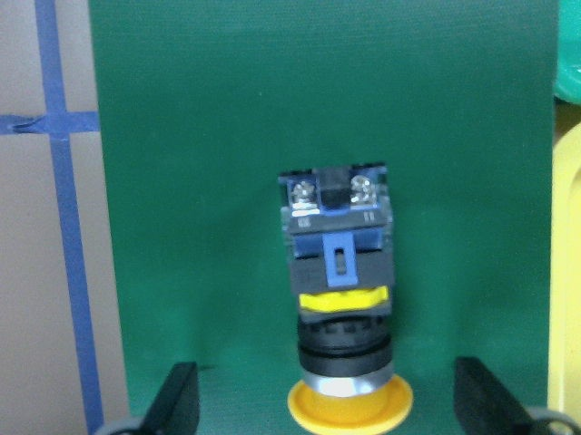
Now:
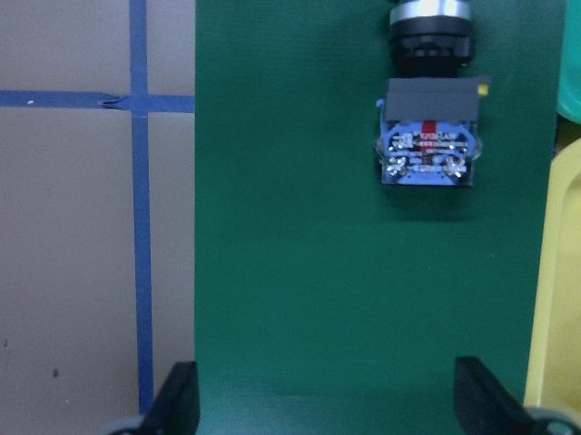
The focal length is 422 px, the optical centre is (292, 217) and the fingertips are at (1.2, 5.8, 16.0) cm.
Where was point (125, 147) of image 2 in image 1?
[46, 176]
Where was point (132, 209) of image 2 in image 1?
[61, 251]
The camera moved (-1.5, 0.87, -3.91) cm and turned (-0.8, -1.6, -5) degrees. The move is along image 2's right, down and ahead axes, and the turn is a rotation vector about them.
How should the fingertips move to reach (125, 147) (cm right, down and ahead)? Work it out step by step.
In image 1: (46, 176)
Lens distortion: small
Corrected for the turn = (46, 176) rotated by (0.8, 1.6, 5) degrees = (66, 150)
Disparity in x = 66 − 125 = -59 px
Pixels from centre = 66 − 292 = -226 px
Depth = (focal length × move right − pixels from centre × move ahead) ÷ disparity = (422 × (-1.5) − (-226) × (-3.91)) ÷ (-59) = (-633 − 883.66) ÷ (-59) = -1516.66 ÷ (-59) = 25.7 cm
Right of the camera = (x − centre x) × depth ÷ focal length = (125 − 292) × 25.7 ÷ 422 = -10.2 cm
Down from the camera = (y − centre y) × depth ÷ focal length = (147 − 217) × 25.7 ÷ 422 = -4.3 cm
Offset = (right, down, depth) − fingertips = (-10.2, -4.3, 25.7) − (1.2, 5.8, 16.0) = (-11.4, -10.1, 9.7) cm
If I closed now, would that point be between the fingertips? no
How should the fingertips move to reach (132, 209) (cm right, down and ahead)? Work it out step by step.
In image 1: (61, 251)
Lens distortion: small
Corrected for the turn = (61, 251) rotated by (0.8, 1.6, 5) degrees = (74, 225)
Disparity in x = 74 − 132 = -58 px
Pixels from centre = 74 − 292 = -218 px
Depth = (focal length × move right − pixels from centre × move ahead) ÷ disparity = (422 × (-1.5) − (-218) × (-3.91)) ÷ (-58) = (-633 − 852.38) ÷ (-58) = -1485.38 ÷ (-58) = 25.6 cm
Right of the camera = (x − centre x) × depth ÷ focal length = (132 − 292) × 25.6 ÷ 422 = -9.7 cm
Down from the camera = (y − centre y) × depth ÷ focal length = (209 − 217) × 25.6 ÷ 422 = -0.5 cm
Offset = (right, down, depth) − fingertips = (-9.7, -0.5, 25.6) − (1.2, 5.8, 16.0) = (-10.9, -6.3, 9.6) cm
If I closed now, would that point be between the fingertips? no
